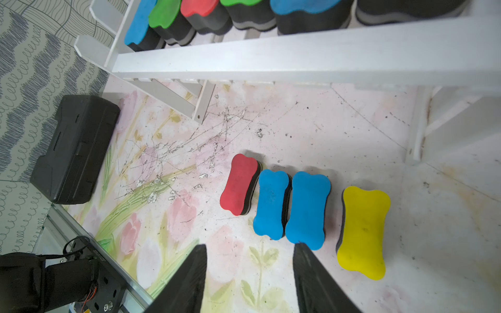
* **the brighter red eraser at (246, 167) est. width (inches):** 1.5
* **the black case measured width (inches):** 5.4
* **the brighter red eraser at (246, 167) depth estimate (inches):** 9.0
